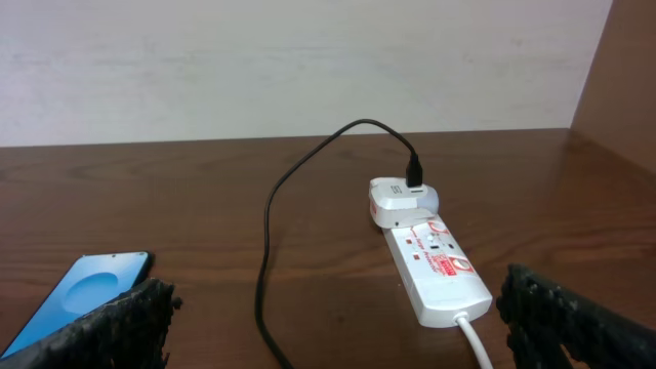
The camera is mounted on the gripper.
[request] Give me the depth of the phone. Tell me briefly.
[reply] The distance between the lens and the phone is 31.2cm.
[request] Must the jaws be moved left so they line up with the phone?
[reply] Yes
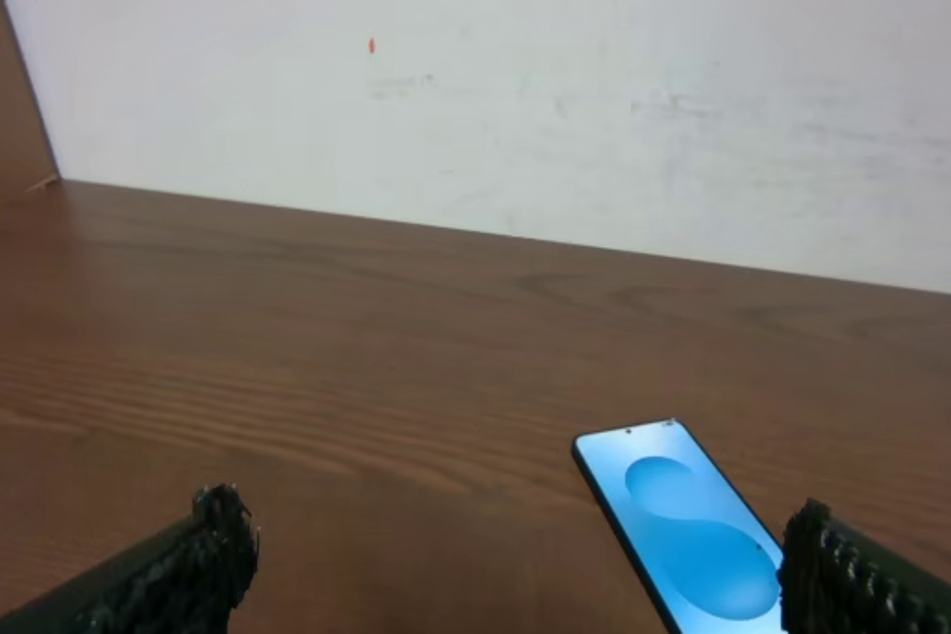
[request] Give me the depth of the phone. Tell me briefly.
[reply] The distance between the lens and the phone is 29.7cm.
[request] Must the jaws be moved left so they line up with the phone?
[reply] No
